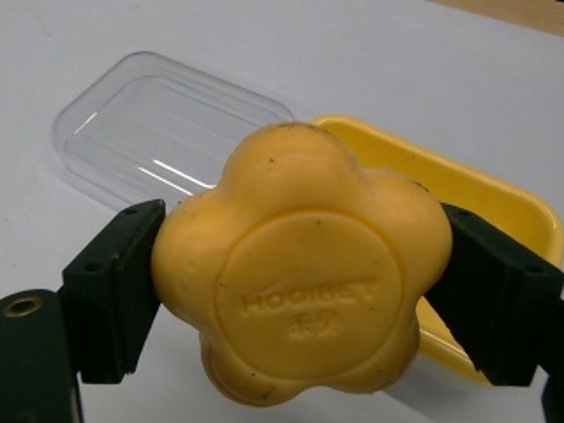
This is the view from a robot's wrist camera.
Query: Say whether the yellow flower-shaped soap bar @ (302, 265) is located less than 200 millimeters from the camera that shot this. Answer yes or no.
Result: yes
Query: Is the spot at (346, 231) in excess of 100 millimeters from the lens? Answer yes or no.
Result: no
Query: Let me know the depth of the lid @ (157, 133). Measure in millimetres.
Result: 238
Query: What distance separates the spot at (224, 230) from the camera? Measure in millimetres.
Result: 68
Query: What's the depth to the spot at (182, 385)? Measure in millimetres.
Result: 165
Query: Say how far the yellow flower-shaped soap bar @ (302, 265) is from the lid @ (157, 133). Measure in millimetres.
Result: 198
